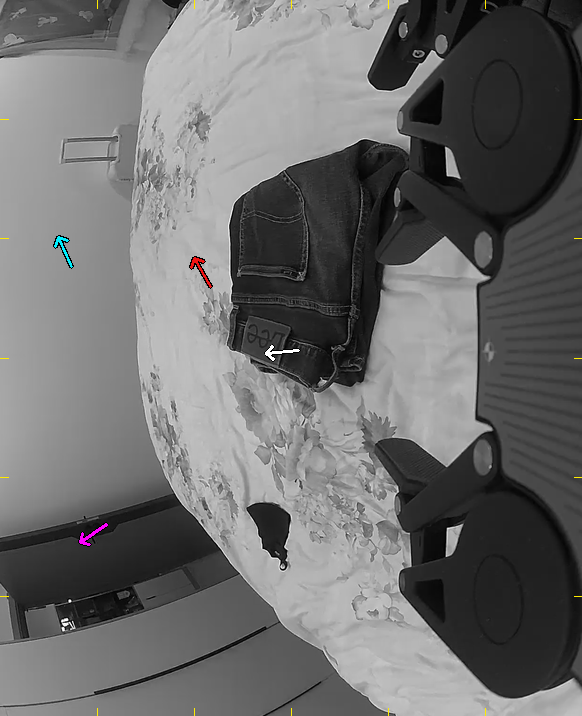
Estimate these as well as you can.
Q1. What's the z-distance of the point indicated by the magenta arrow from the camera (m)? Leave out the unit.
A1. 1.929

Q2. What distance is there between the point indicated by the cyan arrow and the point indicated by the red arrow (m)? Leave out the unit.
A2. 1.699

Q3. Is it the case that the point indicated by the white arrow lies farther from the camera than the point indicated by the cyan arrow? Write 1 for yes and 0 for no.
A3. 0

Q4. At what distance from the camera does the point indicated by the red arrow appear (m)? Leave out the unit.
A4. 0.718

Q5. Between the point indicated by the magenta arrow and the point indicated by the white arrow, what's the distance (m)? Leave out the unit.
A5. 2.461

